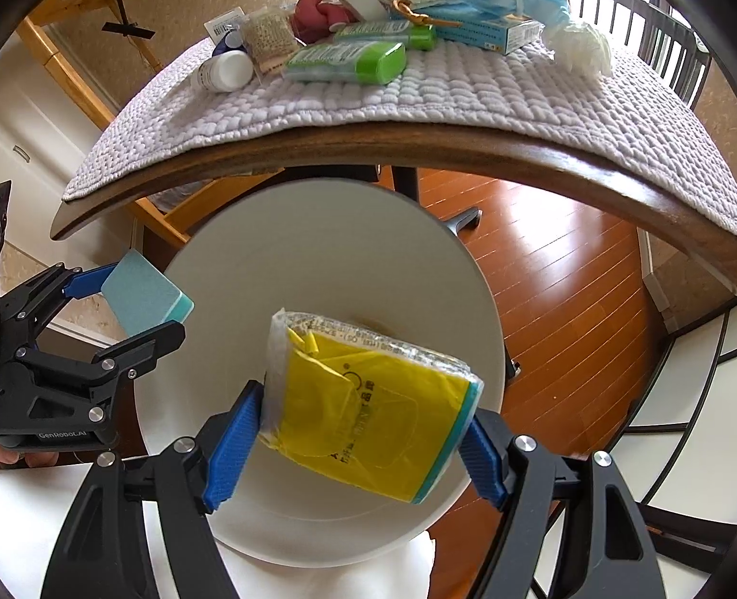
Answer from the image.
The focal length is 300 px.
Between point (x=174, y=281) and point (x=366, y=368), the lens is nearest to point (x=366, y=368).
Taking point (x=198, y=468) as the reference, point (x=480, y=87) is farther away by 0.048 m.
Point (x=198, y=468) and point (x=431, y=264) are 0.163 m apart.
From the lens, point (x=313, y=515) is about 0.188 m away.
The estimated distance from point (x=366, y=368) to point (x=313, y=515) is 0.186 m.
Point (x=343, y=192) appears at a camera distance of 0.196 m.
